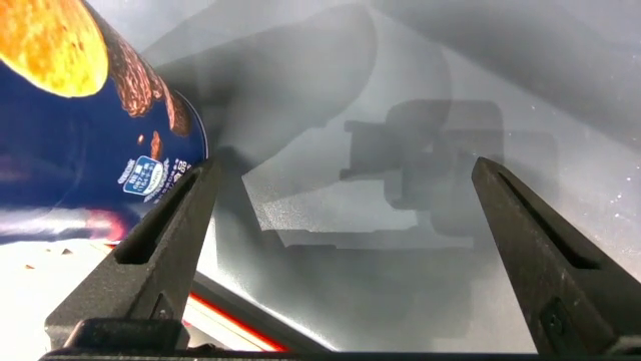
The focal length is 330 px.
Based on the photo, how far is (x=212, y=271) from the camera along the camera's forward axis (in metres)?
0.128

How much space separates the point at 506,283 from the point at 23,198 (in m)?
0.155

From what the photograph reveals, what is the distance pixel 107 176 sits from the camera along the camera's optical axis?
80 mm

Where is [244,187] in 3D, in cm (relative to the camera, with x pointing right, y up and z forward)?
(-3.1, -0.2, 13.4)

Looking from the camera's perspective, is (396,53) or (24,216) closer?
(24,216)

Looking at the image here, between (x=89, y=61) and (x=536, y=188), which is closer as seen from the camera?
(x=89, y=61)

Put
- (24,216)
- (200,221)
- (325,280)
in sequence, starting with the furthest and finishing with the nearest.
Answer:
(325,280) → (200,221) → (24,216)

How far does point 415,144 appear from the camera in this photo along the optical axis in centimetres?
14.2

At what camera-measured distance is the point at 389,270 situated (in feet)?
0.432

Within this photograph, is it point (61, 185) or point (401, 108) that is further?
point (401, 108)

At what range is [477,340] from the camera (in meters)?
0.129

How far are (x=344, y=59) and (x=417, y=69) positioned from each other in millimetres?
33

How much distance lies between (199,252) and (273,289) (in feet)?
0.115

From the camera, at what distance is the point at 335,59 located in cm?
14.6

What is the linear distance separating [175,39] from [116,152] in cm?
8.7

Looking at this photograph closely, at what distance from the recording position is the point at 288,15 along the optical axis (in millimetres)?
149

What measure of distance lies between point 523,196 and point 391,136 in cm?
5.7

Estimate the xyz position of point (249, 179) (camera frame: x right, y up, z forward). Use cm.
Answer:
(-2.9, 0.1, 13.5)

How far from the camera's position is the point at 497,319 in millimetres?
131

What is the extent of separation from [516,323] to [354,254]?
7.0 centimetres

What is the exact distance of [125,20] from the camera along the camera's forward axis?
0.146 m

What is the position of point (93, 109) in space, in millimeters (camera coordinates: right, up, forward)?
(-48, 15, 69)

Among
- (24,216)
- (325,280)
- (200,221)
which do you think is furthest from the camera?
(325,280)
